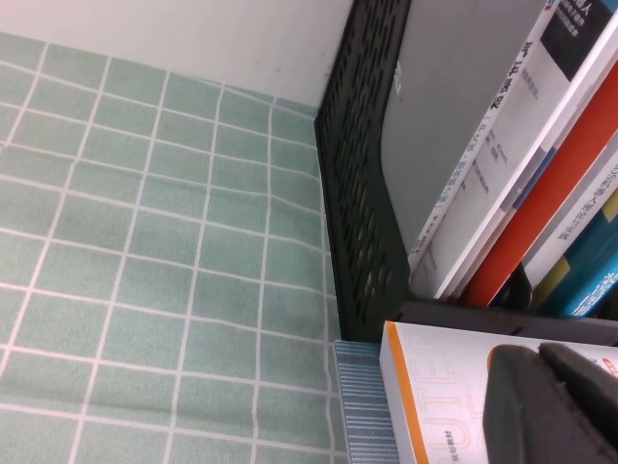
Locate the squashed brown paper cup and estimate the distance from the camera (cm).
squashed brown paper cup not found
I want to know how far the book holder at (361, 173) is from the camera.
43.5 centimetres
